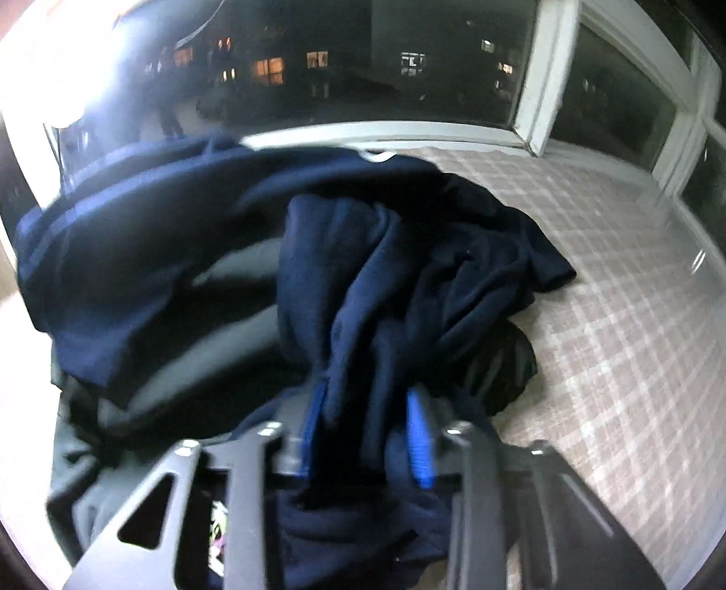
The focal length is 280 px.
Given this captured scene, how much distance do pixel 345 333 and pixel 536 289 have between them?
197 mm

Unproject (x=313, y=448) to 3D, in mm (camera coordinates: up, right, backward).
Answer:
(-43, -14, -71)

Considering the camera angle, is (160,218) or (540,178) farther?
(540,178)

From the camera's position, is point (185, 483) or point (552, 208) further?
point (552, 208)

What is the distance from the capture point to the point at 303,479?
0.057 metres

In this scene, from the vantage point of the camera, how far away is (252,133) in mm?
366

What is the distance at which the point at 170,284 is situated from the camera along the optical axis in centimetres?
11.3

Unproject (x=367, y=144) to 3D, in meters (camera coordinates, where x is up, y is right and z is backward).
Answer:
(0.212, 0.006, -0.359)

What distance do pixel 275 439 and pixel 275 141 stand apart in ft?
1.338

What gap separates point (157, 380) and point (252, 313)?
0.058 m

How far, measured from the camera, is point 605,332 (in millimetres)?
193

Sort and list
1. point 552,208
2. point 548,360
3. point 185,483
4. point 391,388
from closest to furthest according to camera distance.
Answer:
point 185,483 < point 391,388 < point 548,360 < point 552,208

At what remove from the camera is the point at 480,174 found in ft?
1.084

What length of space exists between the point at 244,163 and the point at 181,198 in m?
0.036

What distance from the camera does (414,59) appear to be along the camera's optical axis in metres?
0.297

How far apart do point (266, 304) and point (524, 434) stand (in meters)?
0.179

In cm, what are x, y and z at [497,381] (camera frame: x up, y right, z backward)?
(-5.0, 7.8, -14.6)

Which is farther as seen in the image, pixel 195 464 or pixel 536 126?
pixel 536 126

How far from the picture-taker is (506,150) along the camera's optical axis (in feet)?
1.275

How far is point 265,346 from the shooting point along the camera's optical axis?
0.404ft

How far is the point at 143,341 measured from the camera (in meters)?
0.100

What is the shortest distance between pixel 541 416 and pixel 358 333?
154 mm

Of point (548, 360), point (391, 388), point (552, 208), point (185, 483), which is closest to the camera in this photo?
point (185, 483)
